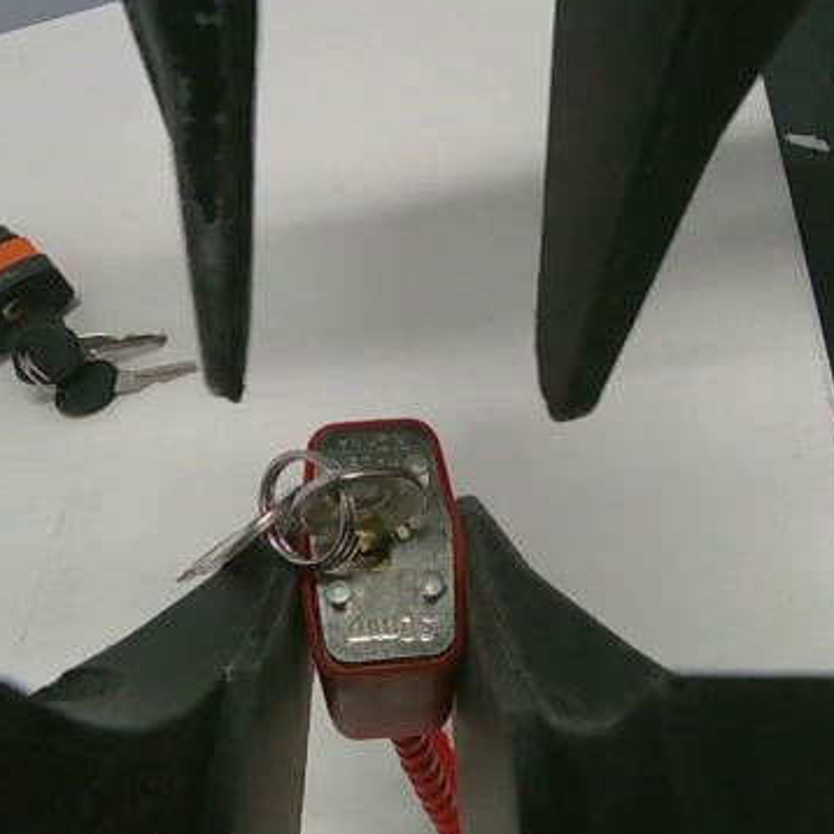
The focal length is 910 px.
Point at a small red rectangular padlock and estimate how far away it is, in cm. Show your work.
Position in the image: (387, 616)
Edge pixels: (308, 578), (462, 578)
Apparent size = 462 − 308 = 154 px
Real size ≈ 1.8 cm
Depth = focal length × real size ÷ apparent size = 910 × 1.8 ÷ 154 = 10.6 cm
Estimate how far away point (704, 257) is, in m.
0.28
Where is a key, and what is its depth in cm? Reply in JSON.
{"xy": [99, 383], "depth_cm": 32.2}
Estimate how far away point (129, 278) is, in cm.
36.0
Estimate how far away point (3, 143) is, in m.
0.46
